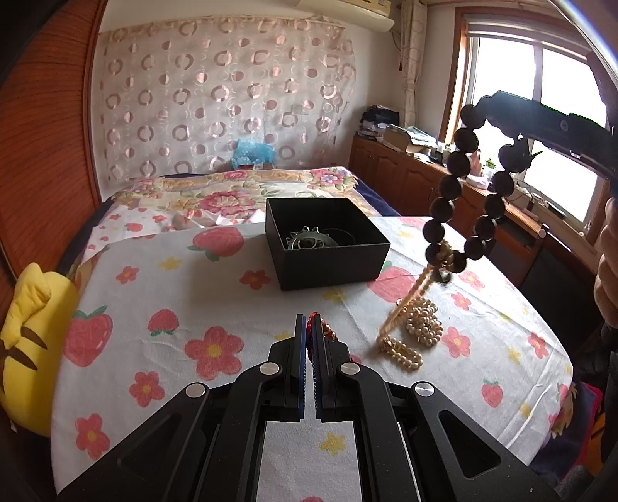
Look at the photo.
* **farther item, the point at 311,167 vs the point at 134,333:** the point at 311,167
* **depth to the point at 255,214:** 35.9 inches
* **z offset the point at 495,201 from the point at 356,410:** 0.9 inches
